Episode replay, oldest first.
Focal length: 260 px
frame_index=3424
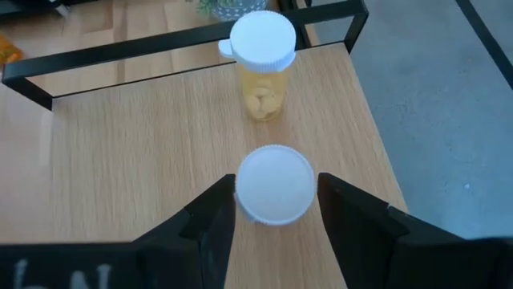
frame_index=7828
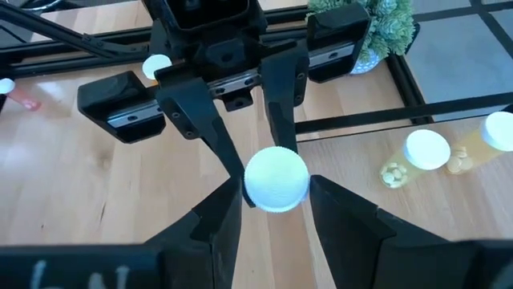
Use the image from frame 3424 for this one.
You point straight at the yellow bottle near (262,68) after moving 1 cm left and 5 cm up.
